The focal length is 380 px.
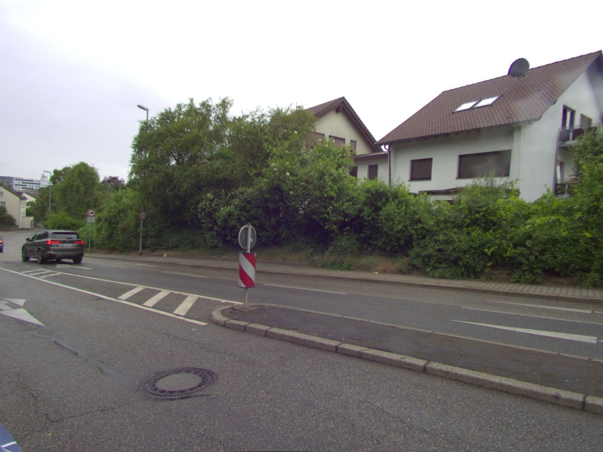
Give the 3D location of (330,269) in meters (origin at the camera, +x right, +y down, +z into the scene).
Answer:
(1.20, 1.79, 16.22)

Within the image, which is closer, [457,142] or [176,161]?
[457,142]

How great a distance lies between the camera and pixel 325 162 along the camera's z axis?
1676 cm

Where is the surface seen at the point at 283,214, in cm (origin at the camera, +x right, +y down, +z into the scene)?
(-90, -58, 1878)

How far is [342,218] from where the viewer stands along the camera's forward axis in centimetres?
1639

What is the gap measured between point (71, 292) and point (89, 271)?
22.7 feet

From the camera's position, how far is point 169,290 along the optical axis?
1004cm

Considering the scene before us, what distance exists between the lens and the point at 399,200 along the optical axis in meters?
15.6

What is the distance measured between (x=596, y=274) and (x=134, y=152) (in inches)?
959

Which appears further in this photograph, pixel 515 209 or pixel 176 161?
pixel 176 161

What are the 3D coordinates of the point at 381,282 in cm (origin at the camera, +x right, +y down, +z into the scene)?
(266, 184, 1288)

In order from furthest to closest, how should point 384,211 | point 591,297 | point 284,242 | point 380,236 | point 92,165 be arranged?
point 92,165
point 284,242
point 380,236
point 384,211
point 591,297

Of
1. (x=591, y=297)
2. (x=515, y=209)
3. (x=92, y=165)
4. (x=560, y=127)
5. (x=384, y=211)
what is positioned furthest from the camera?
(x=92, y=165)

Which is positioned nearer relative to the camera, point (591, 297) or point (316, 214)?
point (591, 297)

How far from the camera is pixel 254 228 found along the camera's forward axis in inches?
763

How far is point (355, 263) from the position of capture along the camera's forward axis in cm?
1571

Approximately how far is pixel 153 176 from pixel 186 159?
150 inches

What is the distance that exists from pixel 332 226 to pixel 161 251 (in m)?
13.7

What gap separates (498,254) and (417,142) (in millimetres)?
13960

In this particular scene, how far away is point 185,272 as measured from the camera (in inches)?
634

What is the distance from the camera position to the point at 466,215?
13.5 m

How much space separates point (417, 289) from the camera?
11405mm

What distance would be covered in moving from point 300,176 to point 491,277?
8.59 meters
